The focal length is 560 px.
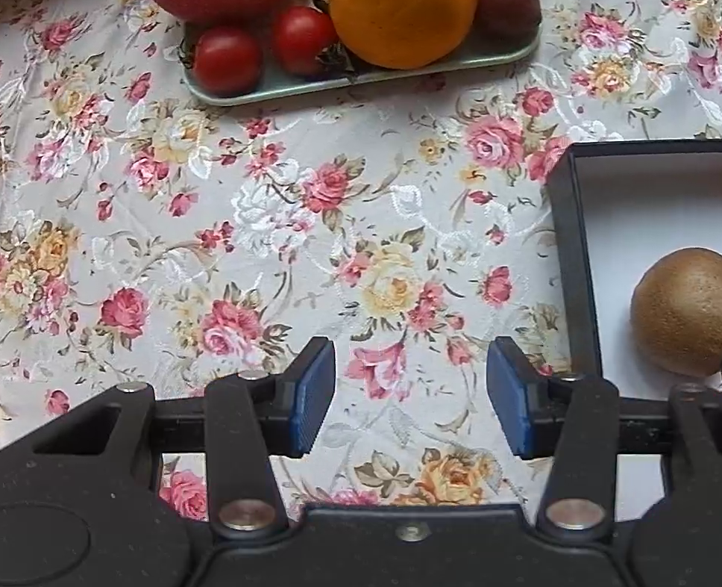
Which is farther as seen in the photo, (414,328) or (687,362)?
(414,328)

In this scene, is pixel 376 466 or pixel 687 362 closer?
pixel 687 362

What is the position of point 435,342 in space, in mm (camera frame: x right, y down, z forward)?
(31, 21, 234)

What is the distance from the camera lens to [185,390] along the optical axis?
0.778 ft

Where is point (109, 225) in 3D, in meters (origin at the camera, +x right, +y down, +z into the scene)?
(-0.124, -0.030, 0.251)

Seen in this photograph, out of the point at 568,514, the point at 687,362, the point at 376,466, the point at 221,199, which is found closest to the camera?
the point at 568,514

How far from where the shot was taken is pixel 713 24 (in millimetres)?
247

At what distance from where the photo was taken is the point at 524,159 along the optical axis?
0.244 metres

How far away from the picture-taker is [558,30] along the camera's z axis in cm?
25.5

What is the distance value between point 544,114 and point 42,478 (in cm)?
25.0

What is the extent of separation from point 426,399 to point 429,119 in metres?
0.128

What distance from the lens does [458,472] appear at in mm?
226

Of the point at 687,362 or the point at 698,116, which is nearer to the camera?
the point at 687,362

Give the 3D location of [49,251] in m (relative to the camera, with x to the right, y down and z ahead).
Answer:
(-0.159, -0.016, 0.252)

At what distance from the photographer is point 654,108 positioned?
0.241 metres

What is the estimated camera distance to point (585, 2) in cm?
25.6

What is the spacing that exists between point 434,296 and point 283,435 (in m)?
0.142

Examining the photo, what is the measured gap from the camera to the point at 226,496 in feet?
0.228

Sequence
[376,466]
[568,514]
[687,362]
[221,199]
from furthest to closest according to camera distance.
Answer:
[221,199]
[376,466]
[687,362]
[568,514]

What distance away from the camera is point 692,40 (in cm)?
24.3

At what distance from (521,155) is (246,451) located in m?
0.207

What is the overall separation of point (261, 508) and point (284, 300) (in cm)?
17.6

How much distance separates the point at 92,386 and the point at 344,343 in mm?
122
